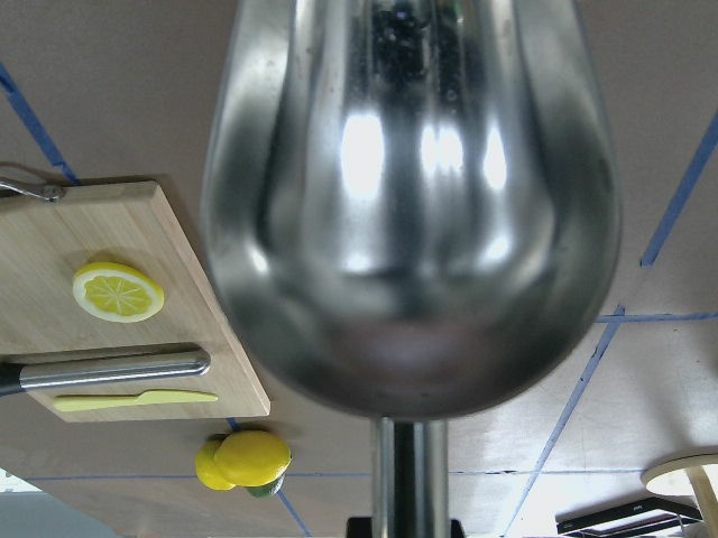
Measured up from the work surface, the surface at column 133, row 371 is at 0.038 meters.
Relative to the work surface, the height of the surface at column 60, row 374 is 0.037 meters.
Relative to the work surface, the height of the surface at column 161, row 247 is 0.017 meters.
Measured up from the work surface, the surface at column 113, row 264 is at 0.027 meters.
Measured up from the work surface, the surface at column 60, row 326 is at 0.019 meters.
